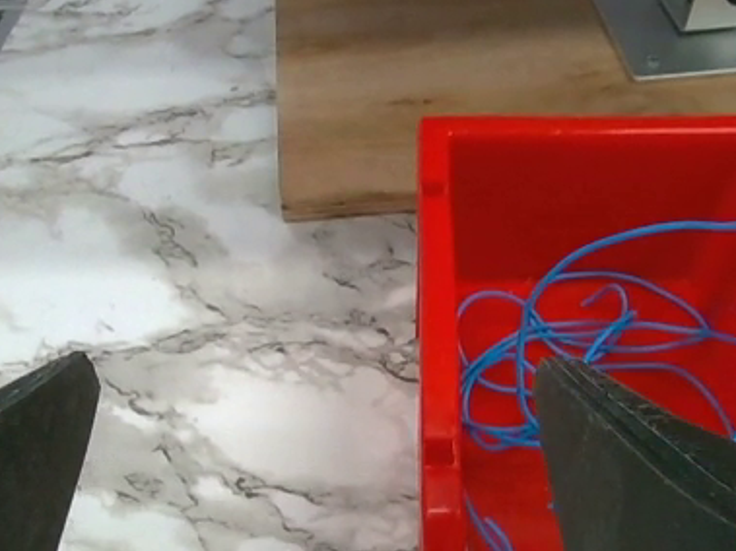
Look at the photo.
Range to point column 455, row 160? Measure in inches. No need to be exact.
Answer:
Close to 10 in.
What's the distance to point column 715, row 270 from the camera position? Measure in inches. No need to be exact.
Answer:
Depth: 11 in.
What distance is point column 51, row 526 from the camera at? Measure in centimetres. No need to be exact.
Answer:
Roughly 12 cm from the viewpoint.
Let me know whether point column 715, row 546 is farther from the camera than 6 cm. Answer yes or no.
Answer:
Yes
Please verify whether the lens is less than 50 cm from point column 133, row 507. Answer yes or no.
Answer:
Yes
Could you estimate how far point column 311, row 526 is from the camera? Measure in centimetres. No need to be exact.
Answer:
Around 25 cm.
